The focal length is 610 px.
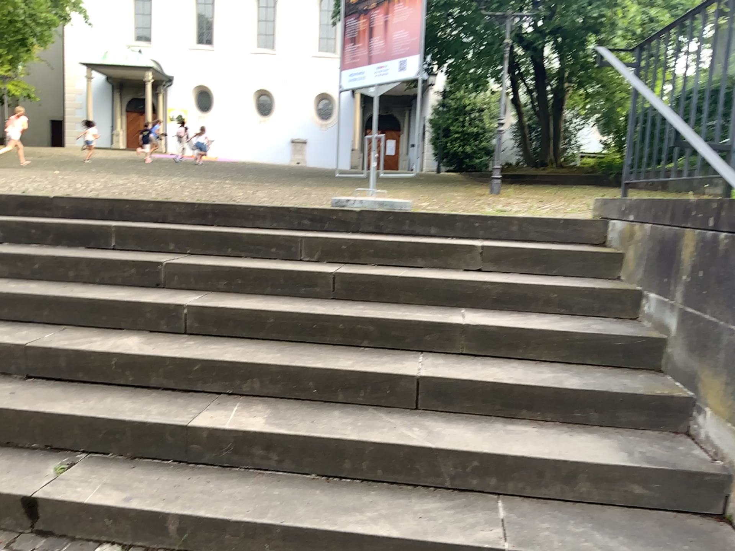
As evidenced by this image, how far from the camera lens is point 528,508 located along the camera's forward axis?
1971 mm

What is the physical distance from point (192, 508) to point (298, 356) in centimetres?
87

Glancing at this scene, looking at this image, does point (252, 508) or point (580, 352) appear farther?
point (580, 352)

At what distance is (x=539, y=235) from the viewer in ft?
11.2

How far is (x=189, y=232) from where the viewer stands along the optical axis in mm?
3627

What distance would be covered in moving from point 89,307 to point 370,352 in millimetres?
1360

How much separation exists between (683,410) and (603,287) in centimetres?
91

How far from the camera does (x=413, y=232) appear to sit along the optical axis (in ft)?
11.6

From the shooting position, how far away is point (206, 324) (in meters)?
2.88

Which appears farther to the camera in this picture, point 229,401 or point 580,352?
point 580,352

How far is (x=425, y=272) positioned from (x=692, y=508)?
1.65 m

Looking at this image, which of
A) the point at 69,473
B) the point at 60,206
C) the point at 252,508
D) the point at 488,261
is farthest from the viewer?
the point at 60,206

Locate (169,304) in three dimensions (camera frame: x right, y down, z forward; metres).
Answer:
(-0.91, 0.13, 2.91)

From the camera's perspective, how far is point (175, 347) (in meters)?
2.70

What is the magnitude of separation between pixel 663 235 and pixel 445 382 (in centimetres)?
126

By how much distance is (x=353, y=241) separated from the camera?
3.54 meters

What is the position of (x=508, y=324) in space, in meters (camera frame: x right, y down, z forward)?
(0.67, 0.22, 2.79)

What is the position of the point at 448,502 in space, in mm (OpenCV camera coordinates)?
(281, 737, 1993)

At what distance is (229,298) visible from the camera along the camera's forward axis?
2973 mm

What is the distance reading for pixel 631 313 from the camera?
9.30 feet

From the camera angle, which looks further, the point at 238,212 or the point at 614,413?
the point at 238,212

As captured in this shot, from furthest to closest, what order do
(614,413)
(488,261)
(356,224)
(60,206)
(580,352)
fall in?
(60,206) > (356,224) > (488,261) > (580,352) > (614,413)

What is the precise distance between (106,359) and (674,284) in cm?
246
